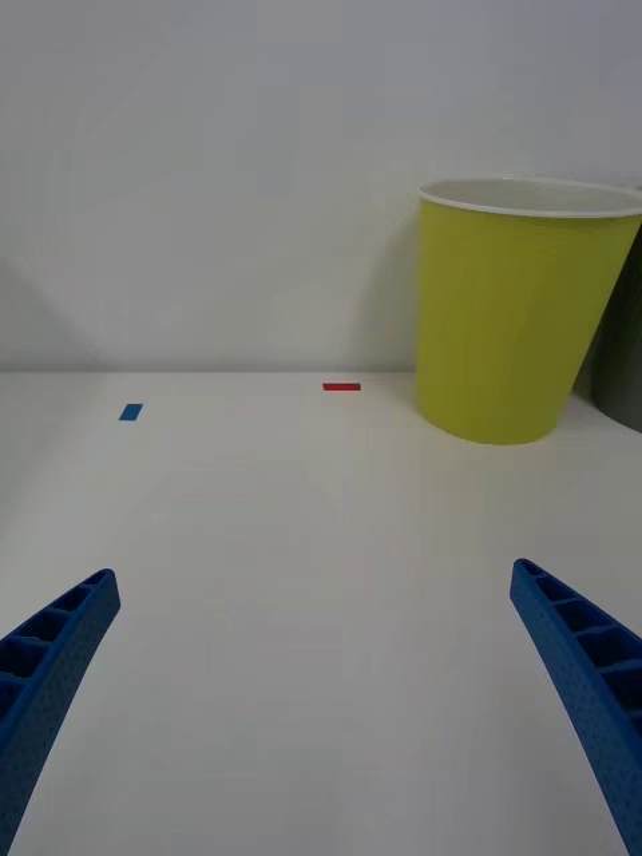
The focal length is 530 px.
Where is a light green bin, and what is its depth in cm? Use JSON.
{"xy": [514, 323], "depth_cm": 46.0}
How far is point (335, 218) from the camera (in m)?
0.580
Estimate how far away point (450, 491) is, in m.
0.478
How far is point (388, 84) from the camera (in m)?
0.513
